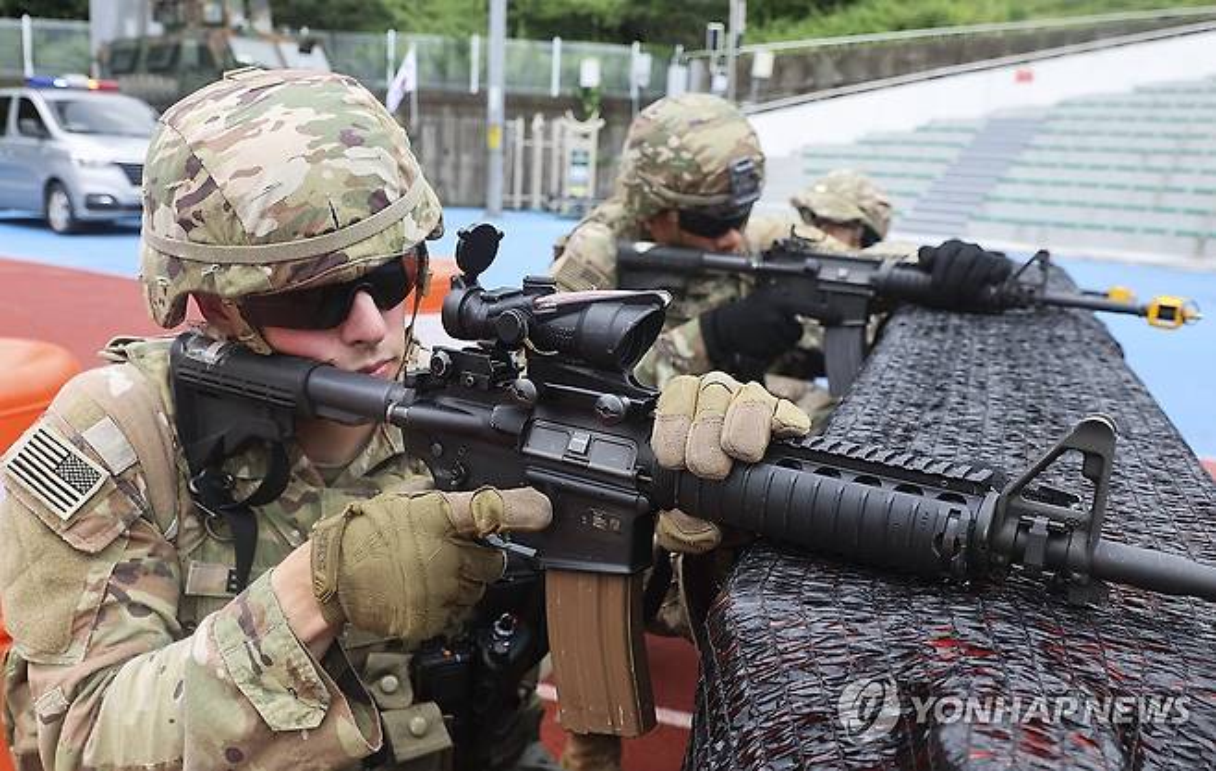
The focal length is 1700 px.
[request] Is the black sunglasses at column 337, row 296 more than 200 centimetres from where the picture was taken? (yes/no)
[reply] no
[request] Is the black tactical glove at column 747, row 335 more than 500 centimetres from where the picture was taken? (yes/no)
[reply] no
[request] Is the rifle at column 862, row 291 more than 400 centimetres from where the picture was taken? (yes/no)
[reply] no
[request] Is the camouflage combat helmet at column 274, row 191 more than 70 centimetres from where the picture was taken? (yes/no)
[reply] yes
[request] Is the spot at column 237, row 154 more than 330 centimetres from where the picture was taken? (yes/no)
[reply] no
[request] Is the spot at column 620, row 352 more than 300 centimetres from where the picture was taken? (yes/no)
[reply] no
